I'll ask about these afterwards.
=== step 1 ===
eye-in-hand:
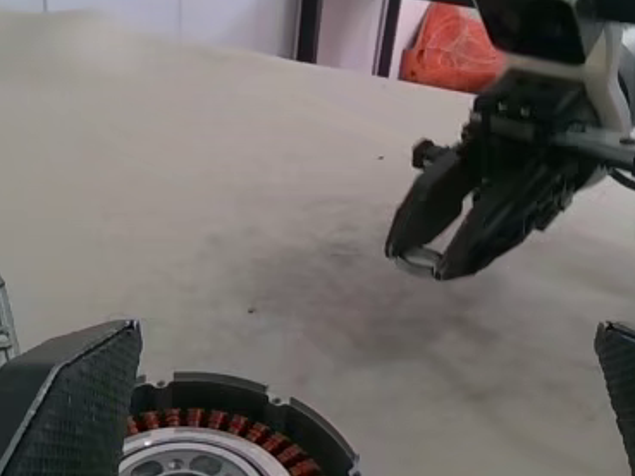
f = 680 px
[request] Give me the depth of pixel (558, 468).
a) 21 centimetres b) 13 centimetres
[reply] a
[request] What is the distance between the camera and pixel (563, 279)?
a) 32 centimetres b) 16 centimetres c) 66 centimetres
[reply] a
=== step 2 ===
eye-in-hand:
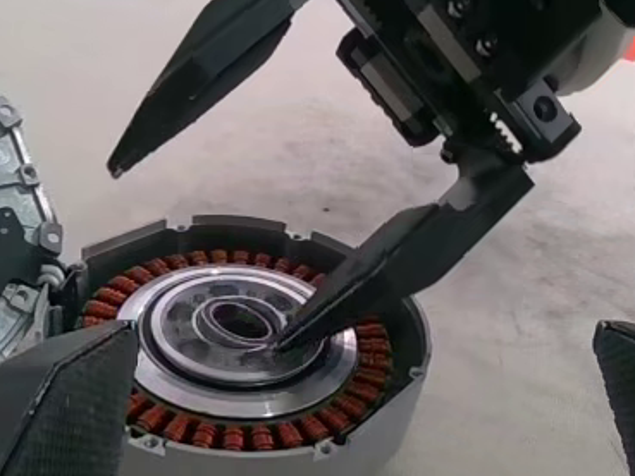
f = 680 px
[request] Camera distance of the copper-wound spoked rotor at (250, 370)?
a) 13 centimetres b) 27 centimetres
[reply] a
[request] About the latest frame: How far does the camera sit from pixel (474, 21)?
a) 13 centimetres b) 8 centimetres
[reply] a
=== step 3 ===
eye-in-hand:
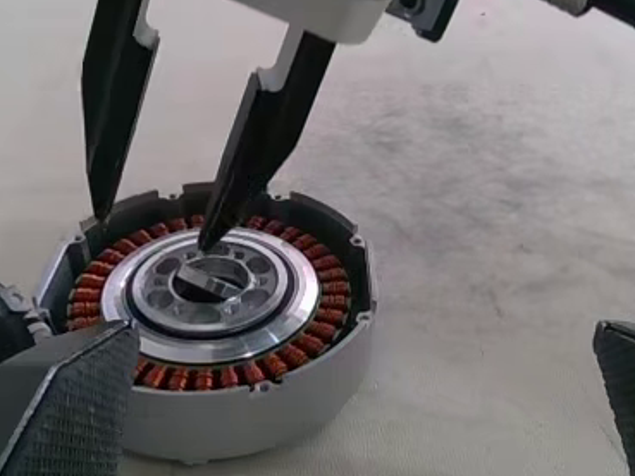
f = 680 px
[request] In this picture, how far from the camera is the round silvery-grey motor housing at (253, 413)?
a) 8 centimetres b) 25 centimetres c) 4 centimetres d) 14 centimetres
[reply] d
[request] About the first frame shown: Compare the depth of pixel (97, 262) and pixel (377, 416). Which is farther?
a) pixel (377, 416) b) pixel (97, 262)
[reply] b
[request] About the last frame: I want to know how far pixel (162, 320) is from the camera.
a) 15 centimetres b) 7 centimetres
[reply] a
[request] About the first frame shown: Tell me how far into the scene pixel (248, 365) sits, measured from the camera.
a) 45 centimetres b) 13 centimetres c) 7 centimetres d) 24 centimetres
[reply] d
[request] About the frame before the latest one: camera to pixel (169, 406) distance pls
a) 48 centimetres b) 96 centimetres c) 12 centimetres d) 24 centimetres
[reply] c
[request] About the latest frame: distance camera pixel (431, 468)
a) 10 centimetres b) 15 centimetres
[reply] b
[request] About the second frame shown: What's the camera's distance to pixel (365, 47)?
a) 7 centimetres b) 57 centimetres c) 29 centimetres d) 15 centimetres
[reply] d
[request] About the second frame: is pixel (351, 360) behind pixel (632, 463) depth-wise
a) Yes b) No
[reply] a
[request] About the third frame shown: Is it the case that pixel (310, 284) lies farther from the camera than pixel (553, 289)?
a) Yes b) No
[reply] b
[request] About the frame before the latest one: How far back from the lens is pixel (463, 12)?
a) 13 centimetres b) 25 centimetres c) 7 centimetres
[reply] a
